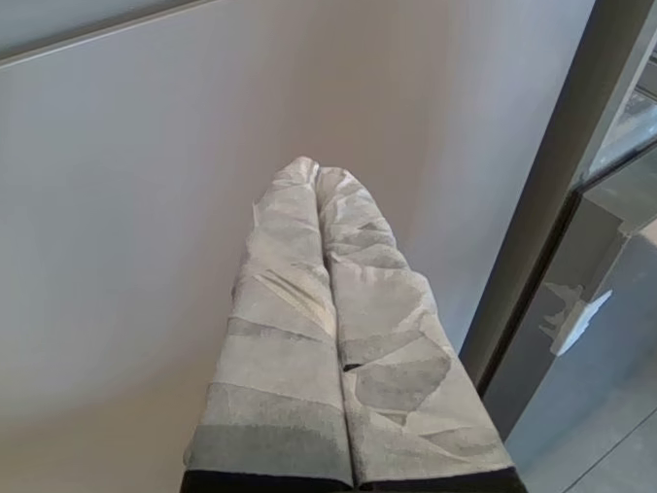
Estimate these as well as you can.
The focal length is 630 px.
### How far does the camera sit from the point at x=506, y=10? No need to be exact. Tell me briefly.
Maybe 0.41 m.

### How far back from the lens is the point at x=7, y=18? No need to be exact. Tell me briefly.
Roughly 0.22 m.

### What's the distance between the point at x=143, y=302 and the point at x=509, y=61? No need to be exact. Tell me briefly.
Roughly 0.30 m in a straight line.

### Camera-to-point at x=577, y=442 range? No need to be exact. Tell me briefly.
The camera is 1.41 m from the point at x=577, y=442.

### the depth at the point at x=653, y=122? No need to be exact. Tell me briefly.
Maybe 0.63 m.

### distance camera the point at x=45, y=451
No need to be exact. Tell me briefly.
0.40 m.

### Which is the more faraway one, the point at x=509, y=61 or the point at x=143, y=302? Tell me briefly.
The point at x=509, y=61 is more distant.

